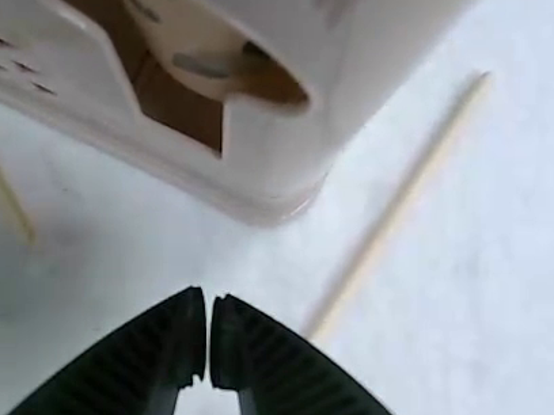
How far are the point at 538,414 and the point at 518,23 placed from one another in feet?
0.436

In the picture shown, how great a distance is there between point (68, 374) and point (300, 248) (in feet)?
0.369

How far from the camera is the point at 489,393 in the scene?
0.655 feet

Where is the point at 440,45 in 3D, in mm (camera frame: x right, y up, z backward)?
(57, 56, -220)

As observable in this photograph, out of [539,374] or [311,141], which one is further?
[539,374]

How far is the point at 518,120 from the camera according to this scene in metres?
0.217

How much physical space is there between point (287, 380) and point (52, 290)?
116mm

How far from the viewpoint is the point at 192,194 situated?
0.204 metres

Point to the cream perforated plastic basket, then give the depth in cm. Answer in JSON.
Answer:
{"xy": [370, 60], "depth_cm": 7.3}

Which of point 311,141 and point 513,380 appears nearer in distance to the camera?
point 311,141

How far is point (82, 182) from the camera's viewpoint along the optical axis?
20.2 centimetres

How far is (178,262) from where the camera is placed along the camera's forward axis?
0.656 feet

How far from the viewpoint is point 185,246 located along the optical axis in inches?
7.92

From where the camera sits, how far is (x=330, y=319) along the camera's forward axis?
0.200 metres

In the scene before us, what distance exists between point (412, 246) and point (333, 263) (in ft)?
0.089

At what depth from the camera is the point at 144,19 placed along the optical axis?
4.02 inches

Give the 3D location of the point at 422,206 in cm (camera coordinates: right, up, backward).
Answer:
(4.9, 0.0, -21.0)

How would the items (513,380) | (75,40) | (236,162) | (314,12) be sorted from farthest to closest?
(513,380) → (236,162) → (75,40) → (314,12)
